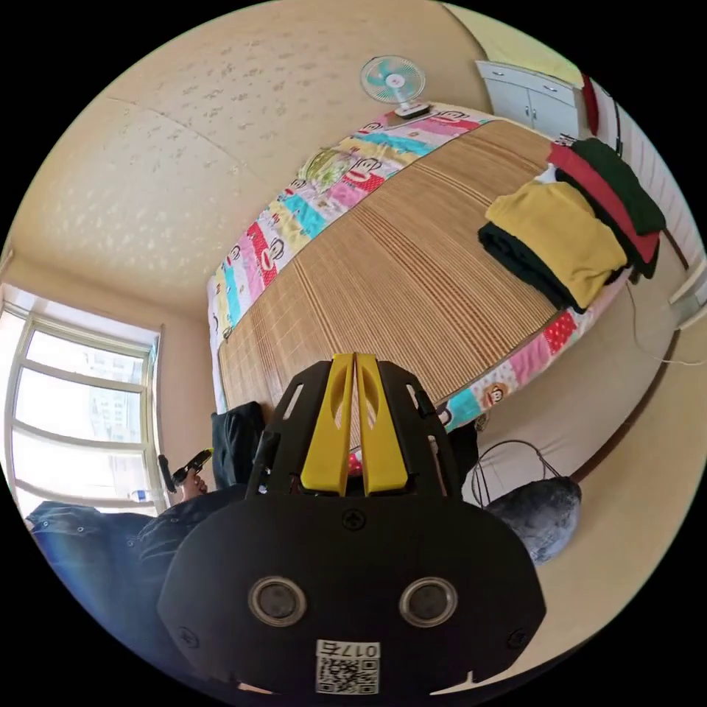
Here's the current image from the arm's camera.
- camera-to-pixel (390, 448) distance: 2.7 in
- estimated 3D distance, pixel (312, 513) to pixel (390, 448): 1.4 in
- measured depth of pixel (312, 513): 1.8 in
- depth at pixel (434, 540): 1.5 in
- distance from camera to pixel (442, 534): 1.6 in
